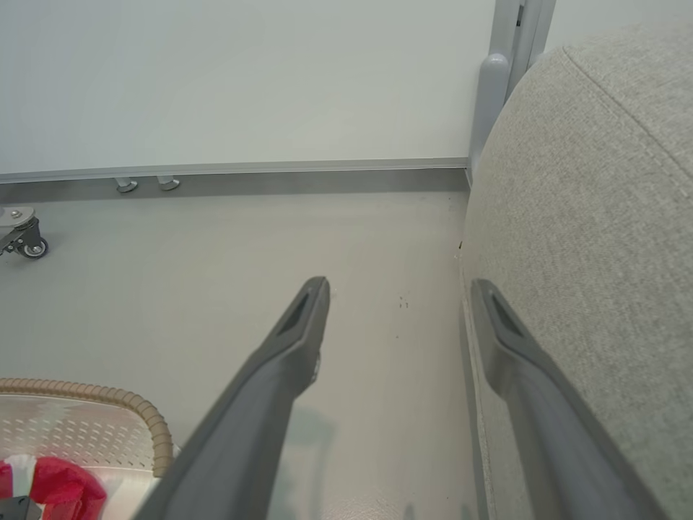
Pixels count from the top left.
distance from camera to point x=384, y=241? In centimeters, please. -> 55.2 cm.
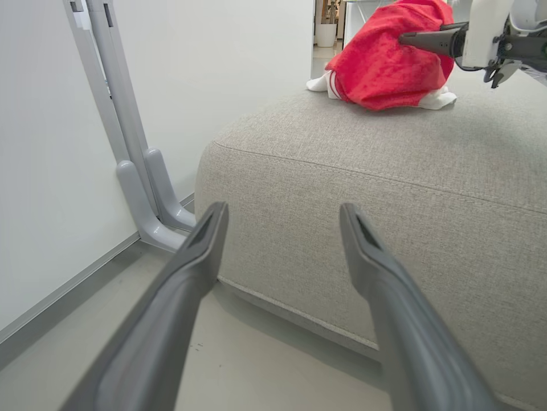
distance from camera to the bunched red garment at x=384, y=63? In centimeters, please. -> 31.2 cm.
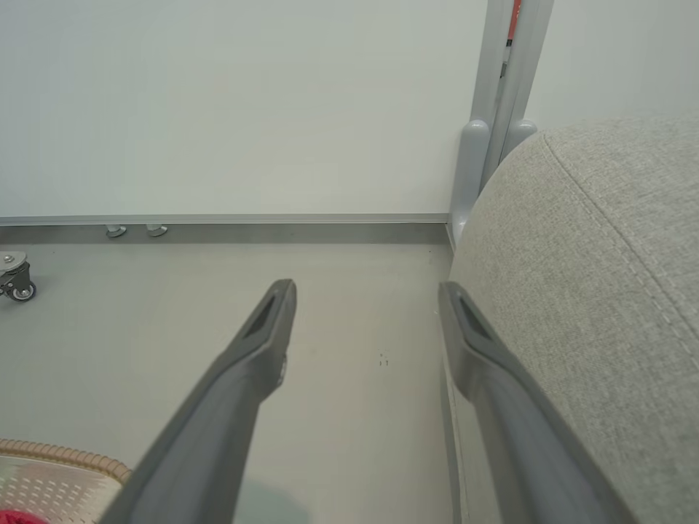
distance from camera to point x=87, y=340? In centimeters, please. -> 51.4 cm.
